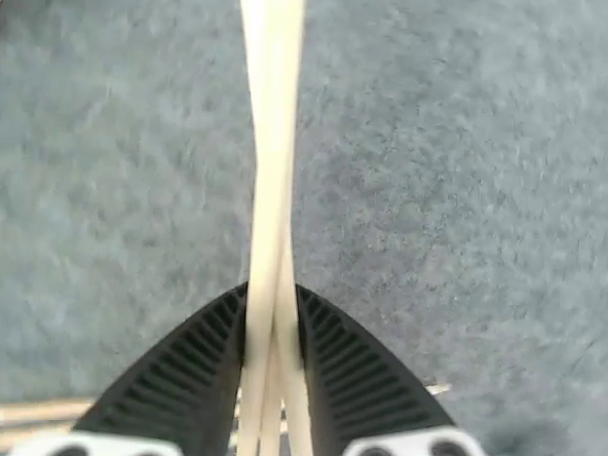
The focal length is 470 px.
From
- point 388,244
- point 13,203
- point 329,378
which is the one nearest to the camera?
point 329,378

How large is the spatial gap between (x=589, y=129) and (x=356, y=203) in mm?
168

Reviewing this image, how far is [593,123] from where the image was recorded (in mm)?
303

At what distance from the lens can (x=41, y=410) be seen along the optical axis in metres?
0.208

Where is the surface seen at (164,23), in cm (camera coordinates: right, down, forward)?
(-6.8, -10.0, 22.4)

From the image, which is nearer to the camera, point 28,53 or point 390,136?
point 28,53

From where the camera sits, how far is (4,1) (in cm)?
20.3

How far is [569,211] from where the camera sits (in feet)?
0.972

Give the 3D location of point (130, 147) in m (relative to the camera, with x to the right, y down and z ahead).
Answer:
(-0.082, -0.038, 0.219)

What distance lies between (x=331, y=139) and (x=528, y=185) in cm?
12.9

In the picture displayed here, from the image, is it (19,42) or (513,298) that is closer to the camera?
(19,42)

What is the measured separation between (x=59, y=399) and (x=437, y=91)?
25.0 cm

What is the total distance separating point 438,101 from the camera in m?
0.270

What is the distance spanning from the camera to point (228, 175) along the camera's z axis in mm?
233

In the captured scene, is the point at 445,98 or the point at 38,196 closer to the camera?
the point at 38,196

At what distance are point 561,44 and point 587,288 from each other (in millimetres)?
155

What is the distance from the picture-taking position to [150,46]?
222 millimetres

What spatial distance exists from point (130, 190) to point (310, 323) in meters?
0.140

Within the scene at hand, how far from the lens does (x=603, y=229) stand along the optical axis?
30.4cm

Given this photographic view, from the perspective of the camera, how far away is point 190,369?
0.096 metres

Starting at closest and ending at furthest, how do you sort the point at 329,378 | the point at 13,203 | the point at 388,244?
the point at 329,378 → the point at 13,203 → the point at 388,244

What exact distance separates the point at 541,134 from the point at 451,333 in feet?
0.444

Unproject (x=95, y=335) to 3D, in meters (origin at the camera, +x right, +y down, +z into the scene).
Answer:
(-0.096, 0.049, 0.215)
